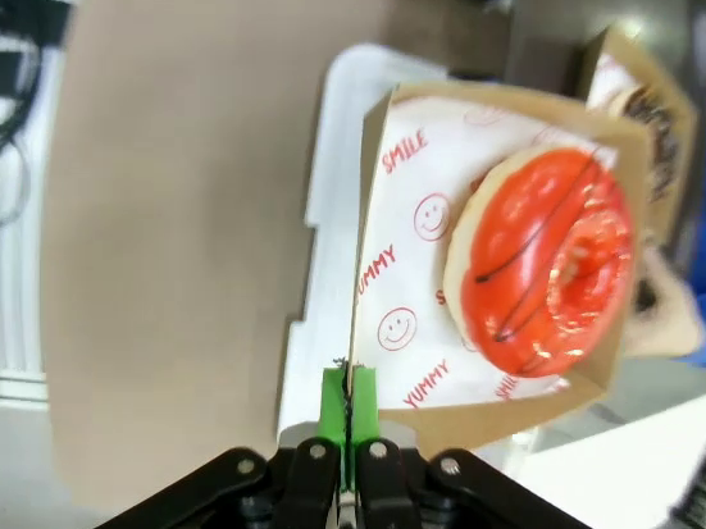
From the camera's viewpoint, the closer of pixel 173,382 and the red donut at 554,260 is the red donut at 554,260.
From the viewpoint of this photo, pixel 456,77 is 45 centimeters away.
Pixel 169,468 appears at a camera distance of 47 centimeters.
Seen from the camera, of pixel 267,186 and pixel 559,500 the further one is pixel 559,500.
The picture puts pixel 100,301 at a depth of 40 centimeters.
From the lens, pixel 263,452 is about 51 centimeters away.
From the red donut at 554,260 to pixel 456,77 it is 36 centimeters.
